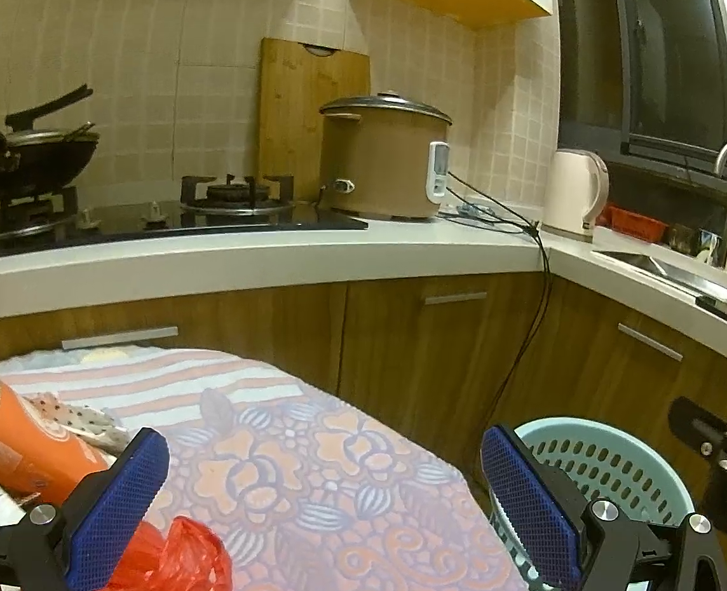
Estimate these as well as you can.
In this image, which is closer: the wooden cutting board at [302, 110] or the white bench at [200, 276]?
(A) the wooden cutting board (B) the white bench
B

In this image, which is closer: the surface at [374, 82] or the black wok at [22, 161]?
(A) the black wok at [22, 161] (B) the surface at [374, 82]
A

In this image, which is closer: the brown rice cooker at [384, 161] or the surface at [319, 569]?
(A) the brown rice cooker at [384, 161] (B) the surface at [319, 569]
B

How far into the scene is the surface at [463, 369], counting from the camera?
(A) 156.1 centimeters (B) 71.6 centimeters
B

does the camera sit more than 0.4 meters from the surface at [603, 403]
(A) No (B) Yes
B

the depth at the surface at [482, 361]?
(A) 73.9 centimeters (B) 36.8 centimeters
A

